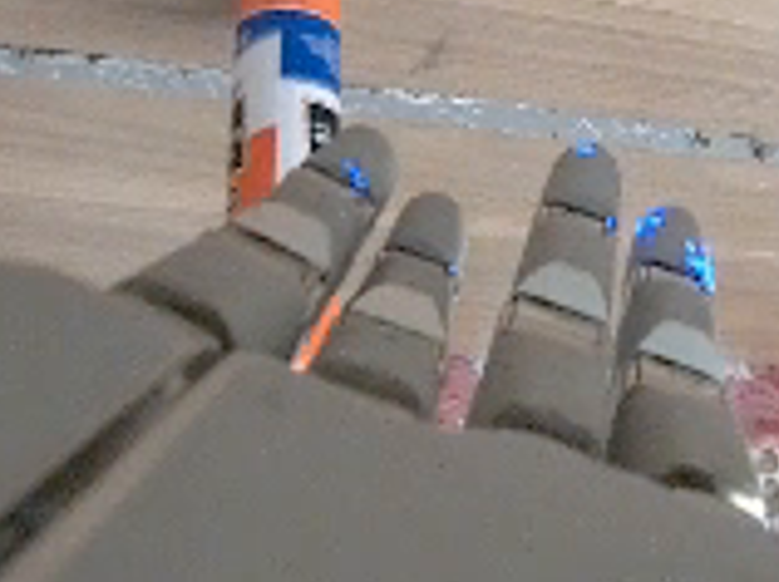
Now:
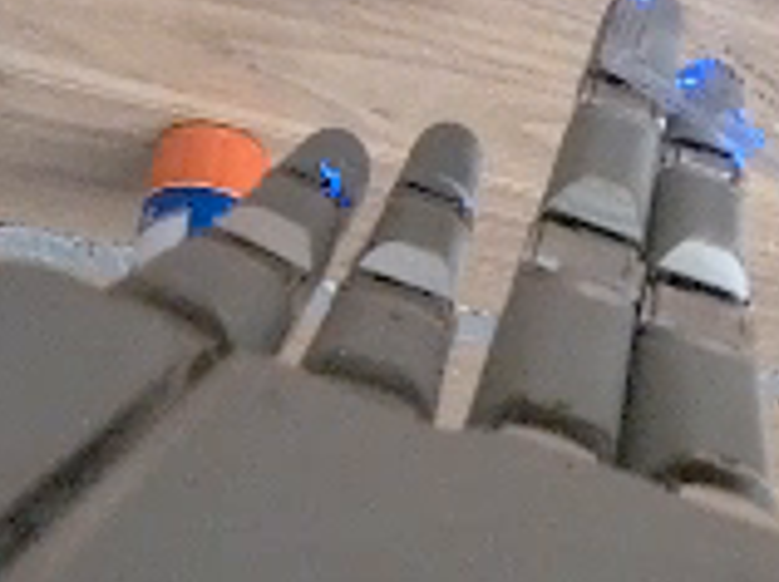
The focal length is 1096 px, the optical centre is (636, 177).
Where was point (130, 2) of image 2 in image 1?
out of view
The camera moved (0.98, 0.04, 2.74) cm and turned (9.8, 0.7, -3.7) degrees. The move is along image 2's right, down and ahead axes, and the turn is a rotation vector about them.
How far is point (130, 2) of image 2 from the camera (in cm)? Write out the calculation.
In image 1: out of view, so can't triangulate
Depth by eye: about 22.9 cm
